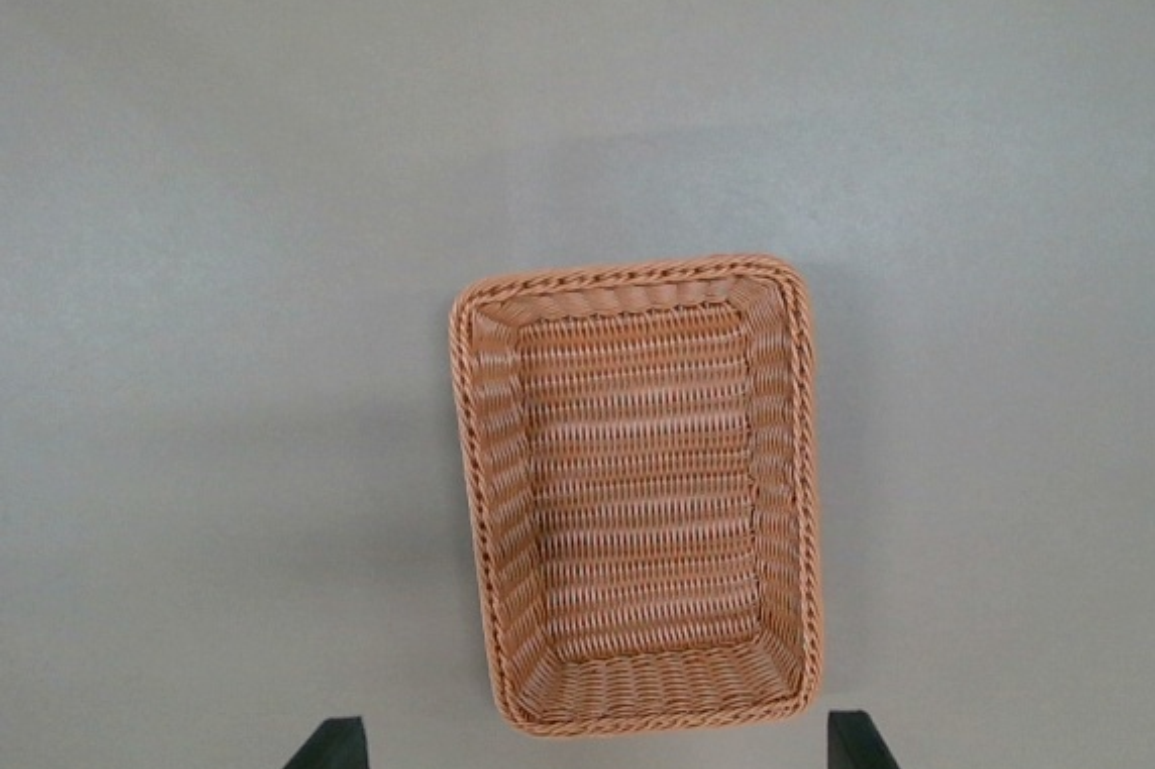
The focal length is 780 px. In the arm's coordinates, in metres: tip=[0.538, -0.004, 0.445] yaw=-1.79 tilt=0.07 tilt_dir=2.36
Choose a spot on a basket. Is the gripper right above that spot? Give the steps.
Basket: pixel (635, 398)
Going straight down, the gripper lands at: (653, 419)
Error right in the image ≈ -0.014 m
Error up in the image ≈ 0.016 m
Image right, in the arm's axes = (cos(yaw), sin(yaw)) = (cos(-1.79), sin(-1.79)) = (-0.217, -0.976)
Image up, in the arm's axes = (-sin(yaw), cos(yaw)) = (0.976, -0.217)
Move = error right × image right + error up × image up = -0.014 × (-0.217, -0.976) + 0.016 × (0.976, -0.217) = (0.019, 0.010) m
Target = tip + move = (0.538, -0.004) + (0.019, 0.010) = (0.557, 0.006) m
Distance to move = √(0.019² + 0.010²) = 0.021 m
Lined up (within 0.02 m)? 0.021 ≥ 0.02, so no
